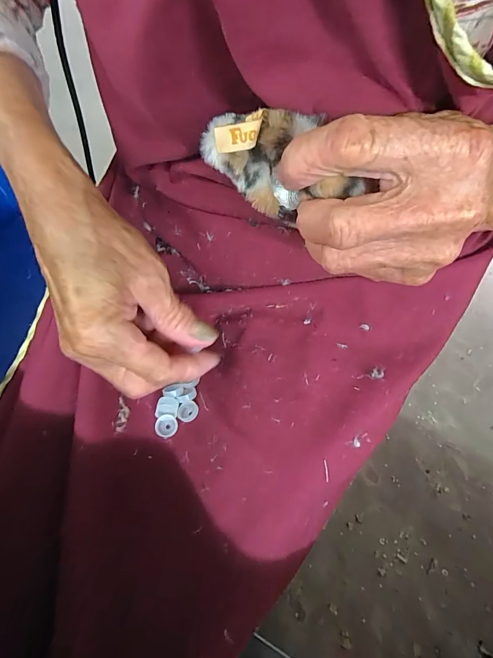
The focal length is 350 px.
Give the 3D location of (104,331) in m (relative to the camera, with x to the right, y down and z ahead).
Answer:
(-0.070, 0.001, 0.171)

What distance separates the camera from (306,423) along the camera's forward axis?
22.2cm

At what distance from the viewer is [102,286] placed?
17.2 cm

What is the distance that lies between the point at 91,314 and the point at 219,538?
149mm

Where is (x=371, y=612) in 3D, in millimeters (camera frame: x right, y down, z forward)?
(253, 576, 704)

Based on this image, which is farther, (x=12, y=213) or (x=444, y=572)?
(x=12, y=213)

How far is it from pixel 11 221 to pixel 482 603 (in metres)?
1.54

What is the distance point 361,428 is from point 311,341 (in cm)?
6.7

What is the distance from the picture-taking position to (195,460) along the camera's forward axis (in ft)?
0.80

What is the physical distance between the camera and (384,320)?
0.800ft

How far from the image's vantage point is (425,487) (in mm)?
804

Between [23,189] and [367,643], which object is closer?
[23,189]

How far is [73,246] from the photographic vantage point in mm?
170

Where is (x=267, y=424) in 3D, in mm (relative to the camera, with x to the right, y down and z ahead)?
(14, 62, 225)

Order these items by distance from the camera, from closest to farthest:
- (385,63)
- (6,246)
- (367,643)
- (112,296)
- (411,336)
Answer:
(385,63), (112,296), (411,336), (367,643), (6,246)

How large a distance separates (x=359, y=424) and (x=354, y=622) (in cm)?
72.5

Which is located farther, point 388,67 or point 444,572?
point 444,572

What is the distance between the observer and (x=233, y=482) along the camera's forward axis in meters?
0.22

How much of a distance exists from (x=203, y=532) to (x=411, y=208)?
0.21 metres

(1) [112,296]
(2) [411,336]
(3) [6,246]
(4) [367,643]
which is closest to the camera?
(1) [112,296]

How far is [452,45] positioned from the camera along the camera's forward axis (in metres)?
0.12

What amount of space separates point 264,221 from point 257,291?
0.05 metres

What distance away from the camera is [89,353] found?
6.79 inches
